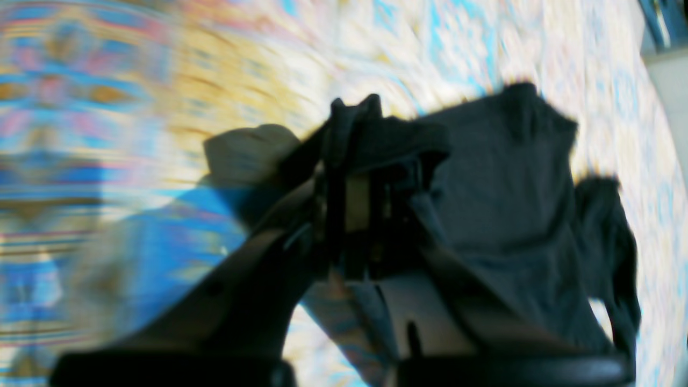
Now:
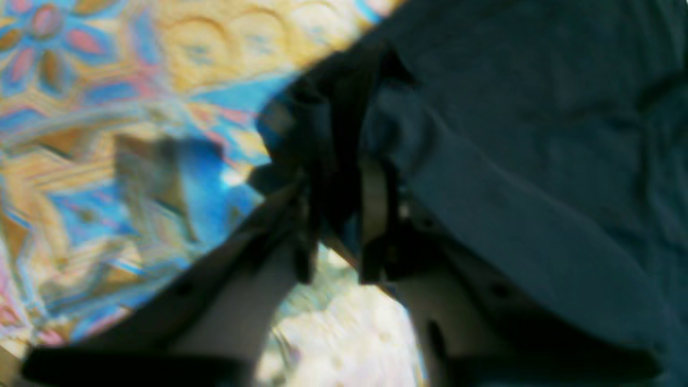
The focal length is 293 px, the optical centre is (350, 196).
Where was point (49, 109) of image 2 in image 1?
[21, 177]
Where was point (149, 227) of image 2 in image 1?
[83, 310]
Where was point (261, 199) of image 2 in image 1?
hidden
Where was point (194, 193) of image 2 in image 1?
[145, 281]
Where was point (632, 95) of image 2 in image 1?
[503, 251]
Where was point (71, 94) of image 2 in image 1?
[52, 168]
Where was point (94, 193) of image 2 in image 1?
[34, 268]
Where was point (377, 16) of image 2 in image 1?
hidden
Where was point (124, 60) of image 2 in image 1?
[120, 150]
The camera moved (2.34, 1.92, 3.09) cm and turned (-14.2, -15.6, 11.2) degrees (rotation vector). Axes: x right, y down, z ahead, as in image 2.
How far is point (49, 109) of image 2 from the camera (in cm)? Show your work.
In image 1: (21, 177)
Lens distortion: too large to triangulate
Estimated depth ~ 12.3 cm
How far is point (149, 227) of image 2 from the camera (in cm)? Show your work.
In image 1: (83, 310)
Lens distortion: small
Without the rotation = (83, 310) rotated by (14.2, 15.6, -11.2) degrees = (228, 252)
Disparity in x = 228 - 149 = 79 px
Pixels from centre = 228 - 350 = -122 px
Depth = (focal length * move right - pixels from centre * move ahead) / disparity = (293 * 2.34 - (-122) * 3.09) / 79 = (685.62 - (-376.98)) / 79 = 1062.6 / 79 = 13.5 cm
